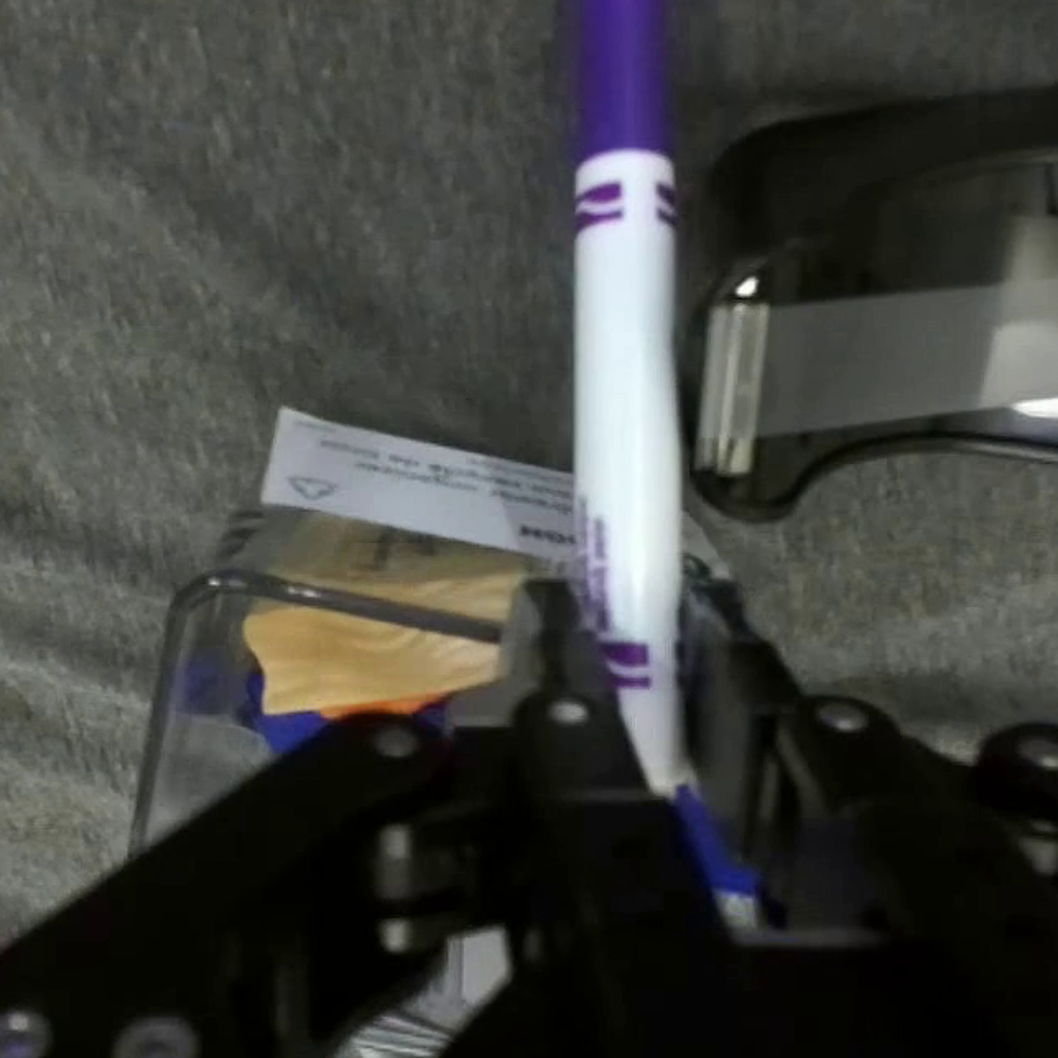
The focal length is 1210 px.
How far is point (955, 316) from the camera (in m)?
0.167
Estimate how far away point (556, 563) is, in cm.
22.2
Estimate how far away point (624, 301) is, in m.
0.163
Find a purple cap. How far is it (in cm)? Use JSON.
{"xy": [627, 116], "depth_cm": 16.4}
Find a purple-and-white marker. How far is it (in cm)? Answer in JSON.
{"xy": [627, 433], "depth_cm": 16.3}
